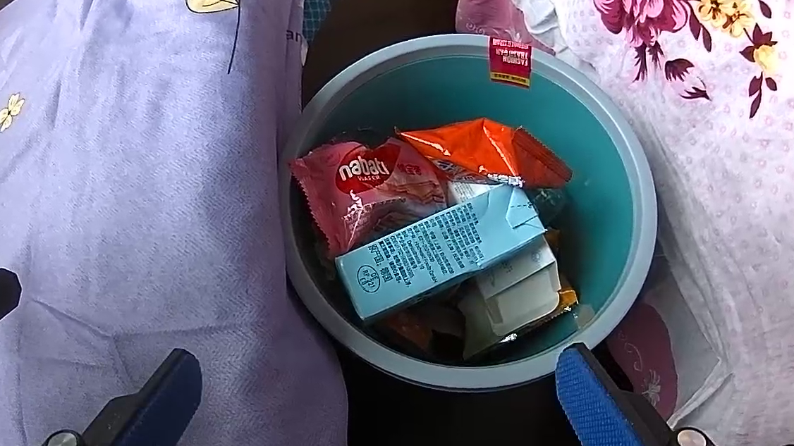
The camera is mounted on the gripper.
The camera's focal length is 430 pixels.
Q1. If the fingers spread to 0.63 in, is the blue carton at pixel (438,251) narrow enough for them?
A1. No.

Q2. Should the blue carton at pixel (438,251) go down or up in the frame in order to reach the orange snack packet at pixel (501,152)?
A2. up

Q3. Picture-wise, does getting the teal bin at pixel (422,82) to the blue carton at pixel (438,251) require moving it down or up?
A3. down

